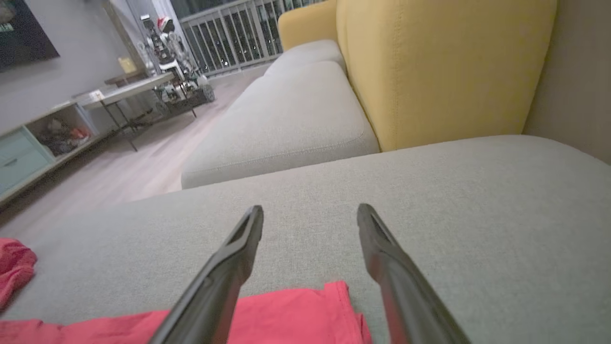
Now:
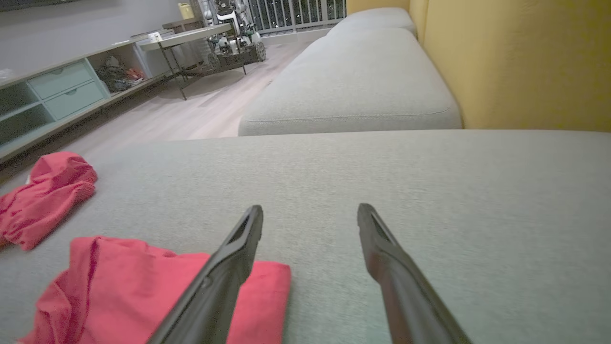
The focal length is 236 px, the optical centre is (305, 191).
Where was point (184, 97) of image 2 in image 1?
[135, 149]
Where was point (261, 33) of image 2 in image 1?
[208, 75]
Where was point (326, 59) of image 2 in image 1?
[260, 101]
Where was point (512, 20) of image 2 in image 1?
[388, 60]
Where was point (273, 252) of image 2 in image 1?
hidden
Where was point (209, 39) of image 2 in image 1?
[154, 88]
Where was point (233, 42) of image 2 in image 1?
[179, 88]
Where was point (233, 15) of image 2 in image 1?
[175, 63]
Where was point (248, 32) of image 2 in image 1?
[193, 77]
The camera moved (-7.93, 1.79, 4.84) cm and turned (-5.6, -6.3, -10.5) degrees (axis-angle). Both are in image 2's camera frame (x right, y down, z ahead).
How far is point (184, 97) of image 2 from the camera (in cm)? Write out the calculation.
In image 1: (135, 149)
Lens distortion: small
Corrected for the turn = (135, 149) rotated by (5.6, 6.3, 10.5) degrees = (179, 101)
Parallax in x = 179 - 184 = -5 px, too small to triangulate
Estimated depth ~ 207.5 cm
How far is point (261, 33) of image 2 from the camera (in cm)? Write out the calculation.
In image 1: (208, 75)
Lens distortion: small
Corrected for the turn = (208, 75) rotated by (5.6, 6.3, 10.5) degrees = (257, 35)
Parallax in x = 257 - 261 = -4 px, too small to triangulate
Estimated depth ~ 373.6 cm
